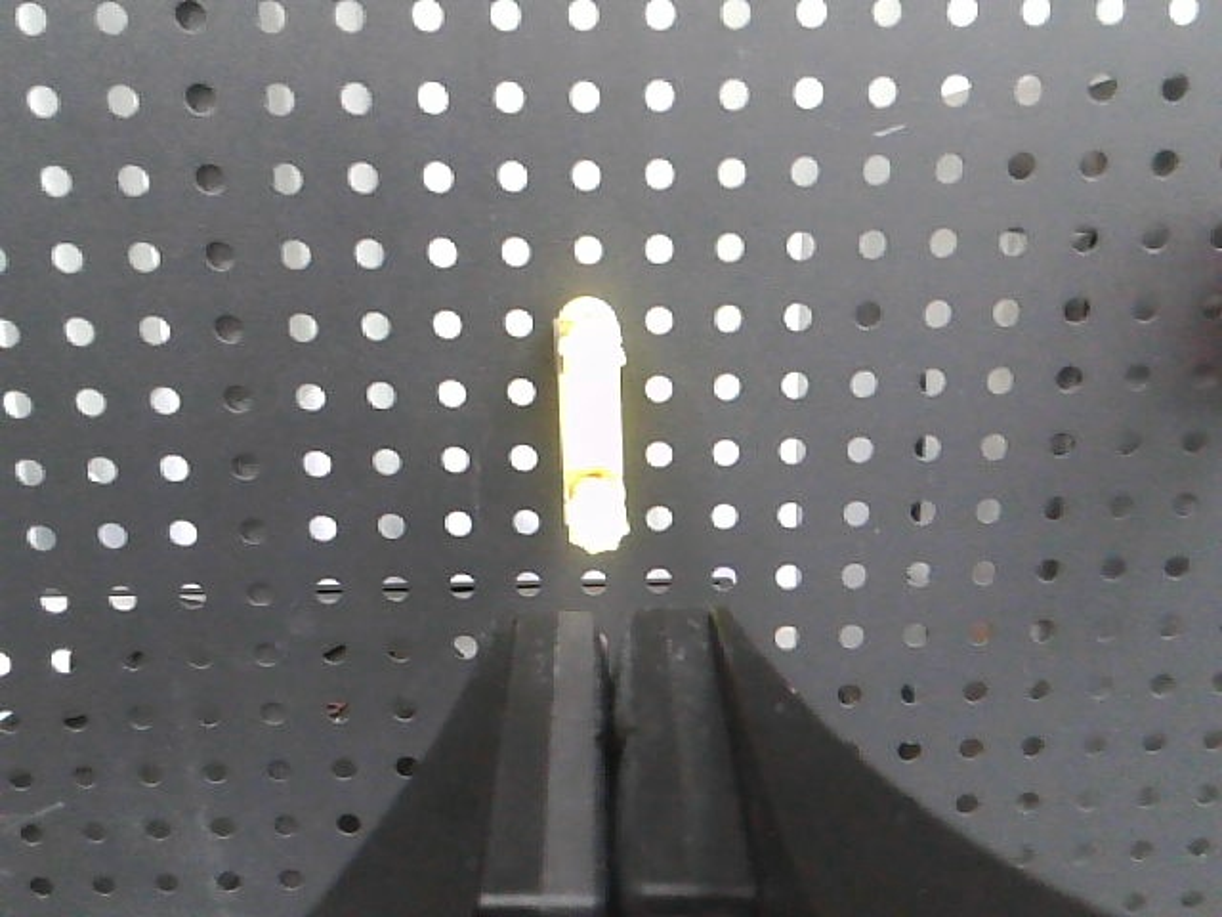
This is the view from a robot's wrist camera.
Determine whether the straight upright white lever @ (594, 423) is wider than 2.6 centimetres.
no
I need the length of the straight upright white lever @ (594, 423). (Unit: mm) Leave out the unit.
57
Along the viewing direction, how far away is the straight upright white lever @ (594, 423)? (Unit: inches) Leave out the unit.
8.0
